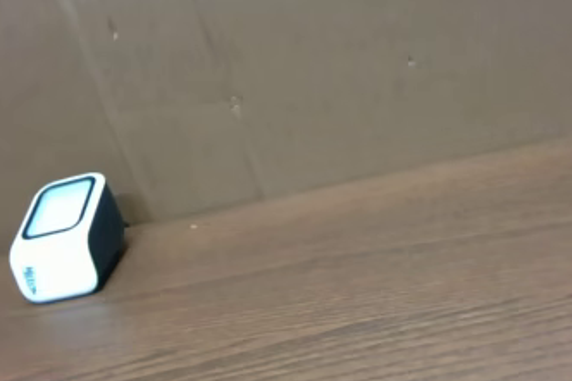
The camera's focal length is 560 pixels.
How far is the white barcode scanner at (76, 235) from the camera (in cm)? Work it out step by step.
Physical span ≈ 11.8 cm
Edge pixels: (10, 252), (122, 224)
Span in pixels = √((122 − 10)² + (252 − 224)²) = 115 px
Depth = focal length × physical span / span in pixels = 560 × 11.8 / 115 = 57.5 cm
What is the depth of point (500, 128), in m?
0.588
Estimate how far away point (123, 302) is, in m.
0.535
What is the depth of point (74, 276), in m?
0.557
